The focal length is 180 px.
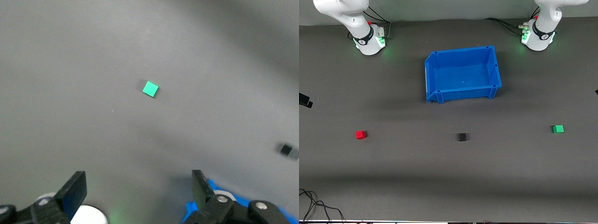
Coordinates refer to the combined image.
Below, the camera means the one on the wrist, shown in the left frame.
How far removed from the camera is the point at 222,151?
607 millimetres

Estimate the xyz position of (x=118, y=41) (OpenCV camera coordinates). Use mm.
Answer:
(-97, -220, 545)

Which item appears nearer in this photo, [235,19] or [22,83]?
[235,19]

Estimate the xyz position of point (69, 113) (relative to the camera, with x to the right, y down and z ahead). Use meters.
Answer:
(-0.275, -0.001, 0.608)

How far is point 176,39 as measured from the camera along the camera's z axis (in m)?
0.53

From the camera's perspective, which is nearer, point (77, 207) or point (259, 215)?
point (259, 215)

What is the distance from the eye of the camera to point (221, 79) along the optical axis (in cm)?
55.3

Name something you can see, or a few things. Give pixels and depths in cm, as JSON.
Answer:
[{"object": "green cube", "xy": [150, 89], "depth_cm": 54.1}]

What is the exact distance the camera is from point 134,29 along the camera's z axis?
535 mm

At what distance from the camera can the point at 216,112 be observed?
57.7 centimetres

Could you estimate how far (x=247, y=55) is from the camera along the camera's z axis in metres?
0.53

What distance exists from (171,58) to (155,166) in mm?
365

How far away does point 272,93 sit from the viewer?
1.817 ft

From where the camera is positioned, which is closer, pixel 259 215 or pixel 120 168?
pixel 259 215

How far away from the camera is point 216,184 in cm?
63.6

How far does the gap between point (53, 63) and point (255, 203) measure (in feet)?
2.08

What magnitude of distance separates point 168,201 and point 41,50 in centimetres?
66.9

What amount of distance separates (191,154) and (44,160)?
530 mm
